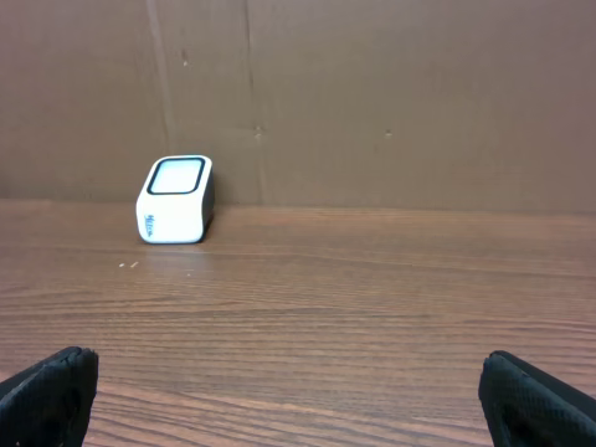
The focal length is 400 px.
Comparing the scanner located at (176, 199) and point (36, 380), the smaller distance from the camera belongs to point (36, 380).
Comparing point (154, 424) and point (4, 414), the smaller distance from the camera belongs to point (4, 414).
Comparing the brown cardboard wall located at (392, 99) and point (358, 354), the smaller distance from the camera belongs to point (358, 354).
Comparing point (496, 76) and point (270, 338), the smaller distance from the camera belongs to point (270, 338).
